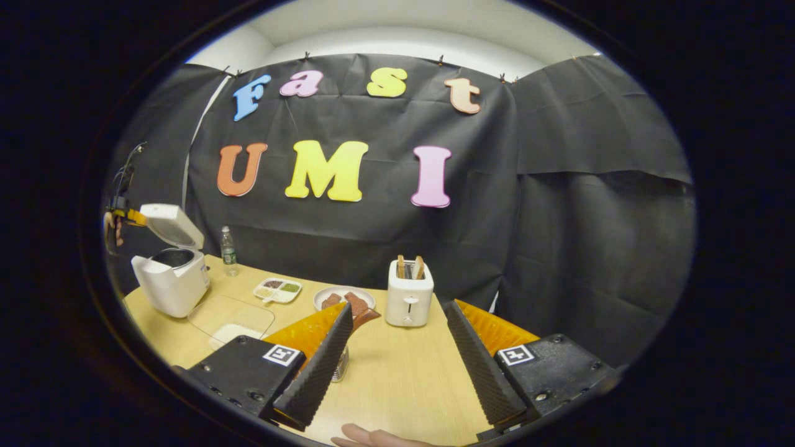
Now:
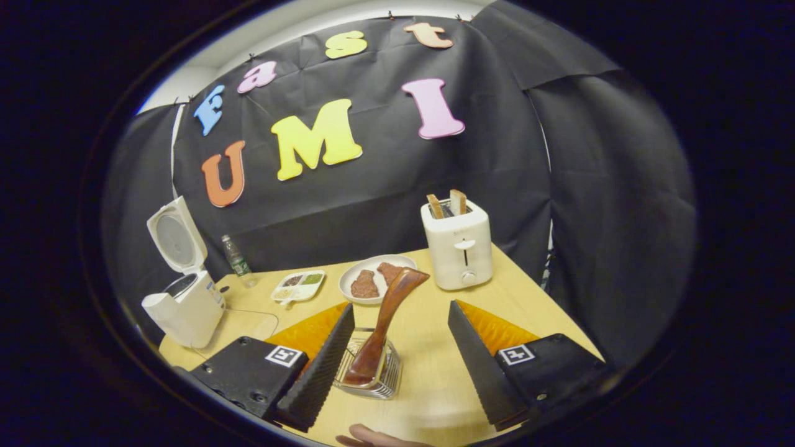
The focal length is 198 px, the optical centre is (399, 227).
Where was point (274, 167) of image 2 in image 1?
[285, 182]
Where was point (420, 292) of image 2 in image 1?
[371, 323]
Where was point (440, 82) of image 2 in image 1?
[447, 153]
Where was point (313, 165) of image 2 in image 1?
[318, 194]
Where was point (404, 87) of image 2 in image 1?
[416, 149]
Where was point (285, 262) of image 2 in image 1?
[268, 264]
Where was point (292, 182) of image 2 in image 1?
[295, 200]
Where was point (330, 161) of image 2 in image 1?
[333, 196]
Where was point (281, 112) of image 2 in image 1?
[307, 132]
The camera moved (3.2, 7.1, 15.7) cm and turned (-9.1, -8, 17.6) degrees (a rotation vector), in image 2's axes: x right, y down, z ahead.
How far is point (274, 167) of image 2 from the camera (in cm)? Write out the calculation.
Match in image 1: (285, 182)
Lens distortion: too large to triangulate
Estimated depth: about 63.5 cm
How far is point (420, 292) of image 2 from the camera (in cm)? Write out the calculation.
Match in image 1: (371, 323)
Lens distortion: too large to triangulate
Estimated depth: about 41.8 cm
